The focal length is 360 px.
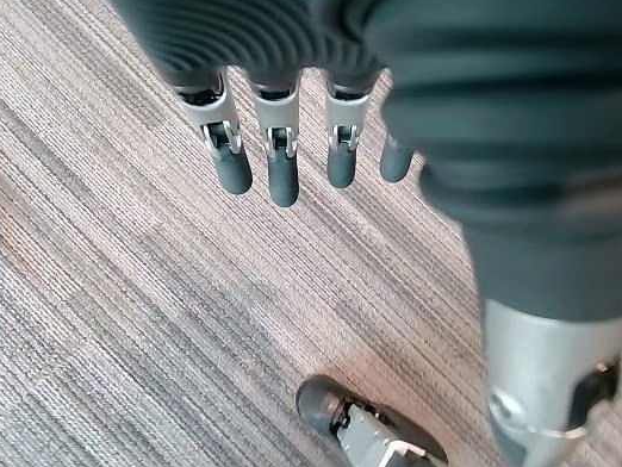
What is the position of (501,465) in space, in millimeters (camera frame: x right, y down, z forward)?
(244, 297, 445)

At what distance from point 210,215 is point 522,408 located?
19.12 inches

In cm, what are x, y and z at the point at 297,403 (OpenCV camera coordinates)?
(-1.8, 22.2, 45.7)

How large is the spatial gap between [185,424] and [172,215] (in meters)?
0.28

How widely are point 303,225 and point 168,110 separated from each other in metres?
0.26

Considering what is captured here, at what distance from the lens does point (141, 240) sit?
49.1cm

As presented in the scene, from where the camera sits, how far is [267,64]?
0.262 ft

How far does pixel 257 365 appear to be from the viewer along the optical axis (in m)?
0.47

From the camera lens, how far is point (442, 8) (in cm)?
4.2

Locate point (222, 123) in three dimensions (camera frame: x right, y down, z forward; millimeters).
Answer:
(-32, -39, 130)

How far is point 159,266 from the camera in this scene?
485 mm

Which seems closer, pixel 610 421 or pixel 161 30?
pixel 161 30

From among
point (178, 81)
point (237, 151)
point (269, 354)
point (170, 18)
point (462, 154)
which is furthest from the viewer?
point (269, 354)

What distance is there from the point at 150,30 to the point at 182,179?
0.47m

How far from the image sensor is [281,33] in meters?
0.07

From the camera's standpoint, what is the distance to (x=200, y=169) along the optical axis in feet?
1.71

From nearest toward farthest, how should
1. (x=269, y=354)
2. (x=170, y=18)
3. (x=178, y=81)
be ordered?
(x=170, y=18)
(x=178, y=81)
(x=269, y=354)

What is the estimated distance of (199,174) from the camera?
52.1cm

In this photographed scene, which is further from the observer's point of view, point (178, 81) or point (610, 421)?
point (610, 421)

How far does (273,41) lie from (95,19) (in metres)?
0.64

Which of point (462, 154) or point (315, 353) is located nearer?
point (462, 154)

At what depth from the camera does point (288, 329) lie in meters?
0.48

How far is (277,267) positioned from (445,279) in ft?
0.79
